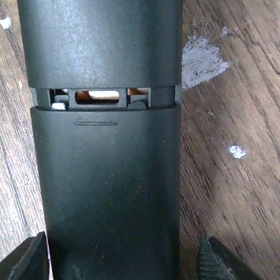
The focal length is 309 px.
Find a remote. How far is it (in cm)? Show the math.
Position in the image: (105, 216)
Endpoints: (34, 136), (180, 136)
Apparent span = 180 − 34 = 146 px
True span ≈ 4.0 cm
Distance = focal length × true span ÷ apparent span = 309 × 4.0 ÷ 146 = 8.5 cm
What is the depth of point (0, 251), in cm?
11.3
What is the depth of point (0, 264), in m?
0.07
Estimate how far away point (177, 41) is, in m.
0.08
